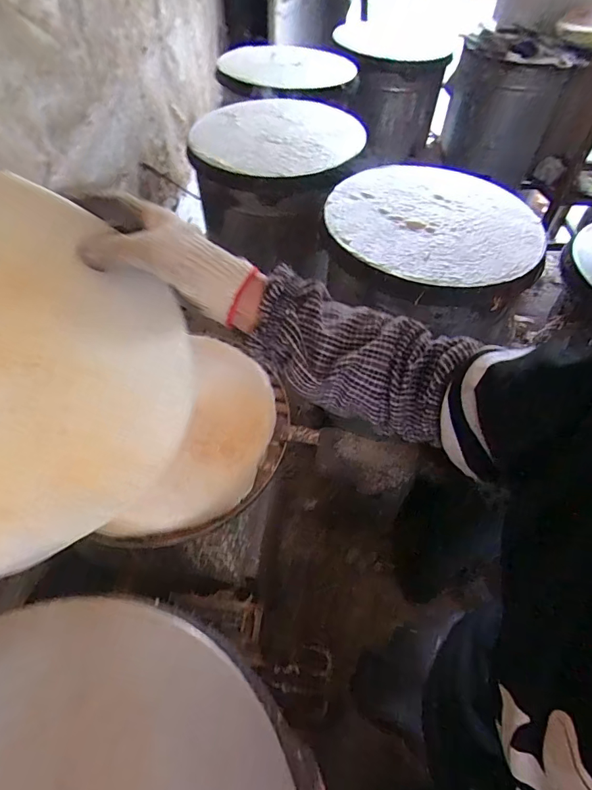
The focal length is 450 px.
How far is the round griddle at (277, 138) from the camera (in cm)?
99.0
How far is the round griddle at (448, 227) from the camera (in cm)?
84.7
